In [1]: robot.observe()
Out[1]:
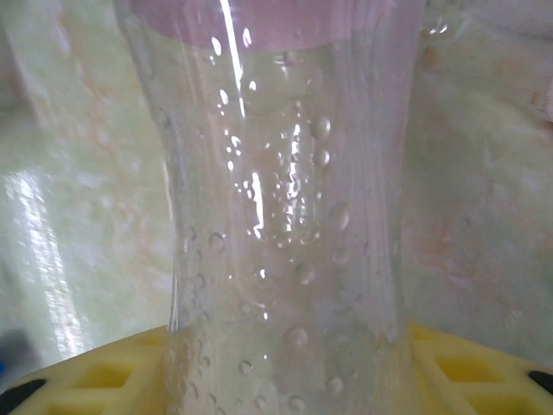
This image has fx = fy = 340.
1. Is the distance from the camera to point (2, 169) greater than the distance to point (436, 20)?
No
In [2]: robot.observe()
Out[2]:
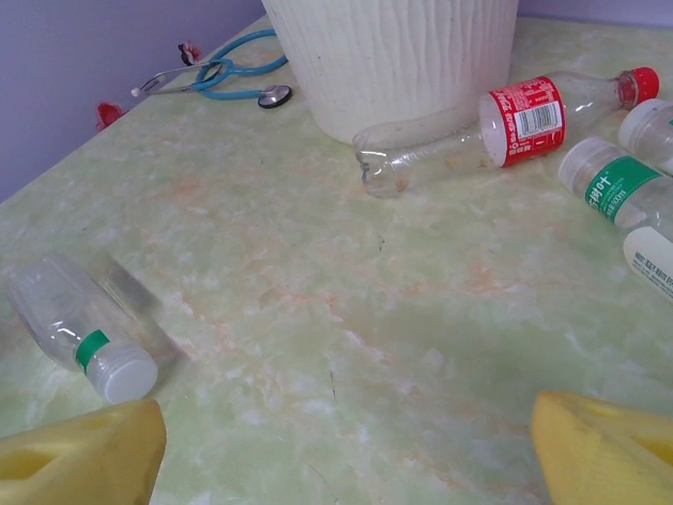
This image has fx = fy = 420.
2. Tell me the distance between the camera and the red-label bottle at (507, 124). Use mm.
319 millimetres
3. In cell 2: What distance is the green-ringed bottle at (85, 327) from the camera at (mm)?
308 millimetres
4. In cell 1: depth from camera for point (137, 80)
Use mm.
187 millimetres
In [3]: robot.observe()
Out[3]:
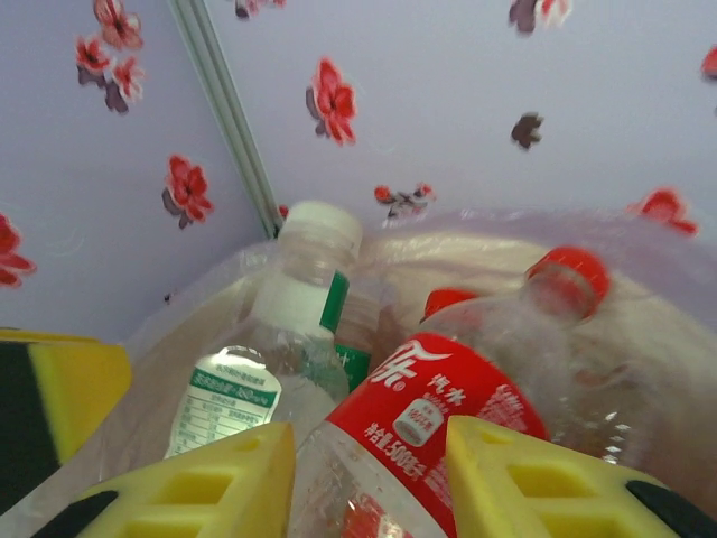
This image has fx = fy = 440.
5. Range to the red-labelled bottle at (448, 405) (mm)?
127 millimetres
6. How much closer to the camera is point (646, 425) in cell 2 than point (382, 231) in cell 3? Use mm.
156 millimetres
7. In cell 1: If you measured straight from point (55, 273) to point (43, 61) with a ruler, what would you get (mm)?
116 millimetres
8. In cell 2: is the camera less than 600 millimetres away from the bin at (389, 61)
Yes
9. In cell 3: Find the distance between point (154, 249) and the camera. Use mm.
677 millimetres
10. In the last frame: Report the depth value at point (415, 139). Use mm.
564 millimetres
